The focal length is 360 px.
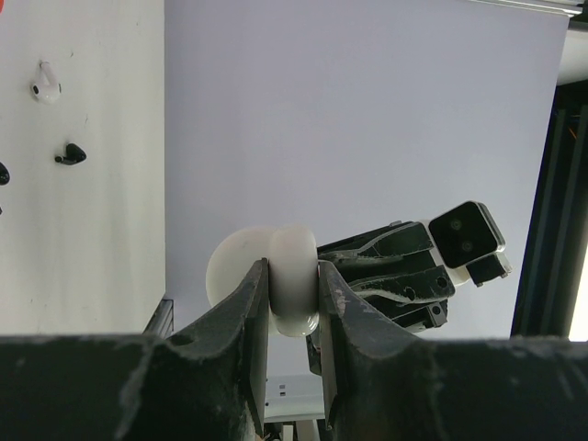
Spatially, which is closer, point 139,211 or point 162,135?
point 139,211

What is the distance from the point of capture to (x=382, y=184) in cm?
84.1

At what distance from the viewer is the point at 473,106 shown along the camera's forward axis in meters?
0.843

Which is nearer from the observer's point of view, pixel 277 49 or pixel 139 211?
pixel 139 211

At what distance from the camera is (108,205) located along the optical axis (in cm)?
40.4

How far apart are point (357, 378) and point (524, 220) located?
102.7cm

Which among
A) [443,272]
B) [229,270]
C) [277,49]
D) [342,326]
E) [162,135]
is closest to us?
[342,326]

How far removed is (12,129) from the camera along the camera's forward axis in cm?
22.5

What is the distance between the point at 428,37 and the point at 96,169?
0.753 metres

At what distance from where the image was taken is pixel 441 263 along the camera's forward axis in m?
0.272

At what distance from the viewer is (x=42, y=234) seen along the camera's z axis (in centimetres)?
26.4

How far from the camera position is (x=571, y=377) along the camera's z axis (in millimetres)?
32

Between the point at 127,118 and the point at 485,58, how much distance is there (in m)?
0.792

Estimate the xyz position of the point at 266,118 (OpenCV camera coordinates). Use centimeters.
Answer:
(-7.1, -21.8, 77.5)

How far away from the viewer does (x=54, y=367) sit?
0.105ft

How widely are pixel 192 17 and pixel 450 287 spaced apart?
0.732m

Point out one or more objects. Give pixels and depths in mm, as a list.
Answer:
- white earbud (43, 84): 250 mm
- round white charging case (294, 294): 138 mm
- black earbud (70, 153): 297 mm

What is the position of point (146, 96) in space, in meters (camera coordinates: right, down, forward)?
(-0.238, -0.191, 0.553)
